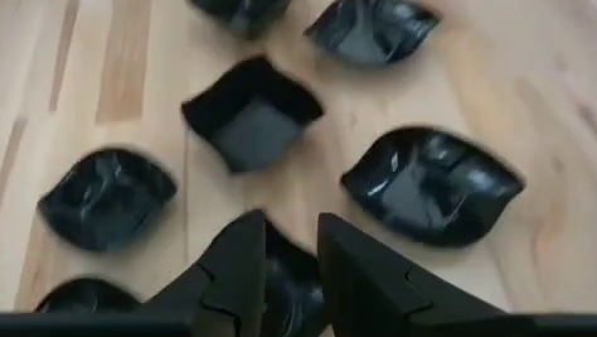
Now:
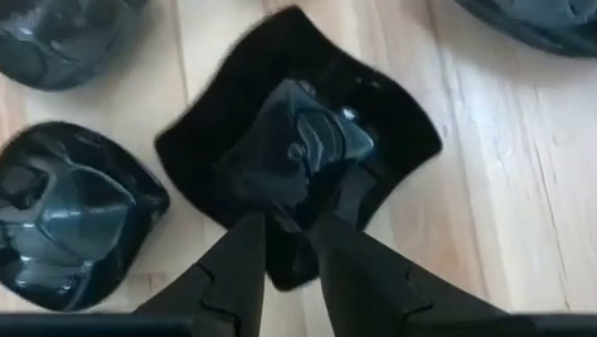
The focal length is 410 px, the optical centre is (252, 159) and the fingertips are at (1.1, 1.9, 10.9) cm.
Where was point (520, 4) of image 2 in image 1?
[403, 211]
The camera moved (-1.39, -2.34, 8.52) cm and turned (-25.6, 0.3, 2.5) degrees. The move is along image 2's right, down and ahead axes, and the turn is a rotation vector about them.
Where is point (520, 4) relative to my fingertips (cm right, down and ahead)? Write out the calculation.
Same point in image 1: (403, 211)
Lens distortion: small
With the camera's turn undone = (403, 211) rotated by (25.6, -0.3, -2.5) degrees = (406, 16)
Shift in x = 406 - 520 = -114 px
Pixels from centre = 406 - 252 = 154 px
Depth = (focal length · move right - pixels from centre · move ahead) / shift = (410 · (-1.39) - 154 · 8.52) / (-114) = (-569.9 - 1312.08) / (-114) = -1881.98 / (-114) = 16.5 cm
Right of the camera = (x - centre x) · depth / focal length = (520 - 252) · 16.5 / 410 = 10.8 cm
Down from the camera = (y - centre y) · depth / focal length = (4 - 159) · 16.5 / 410 = -6.2 cm
From the fingertips = (right, down, depth) - fingertips = (10.8, -6.2, 16.5) - (1.1, 1.9, 10.9) = (9.7, -8.1, 5.6) cm
Would the fingertips close on that exact spot? no
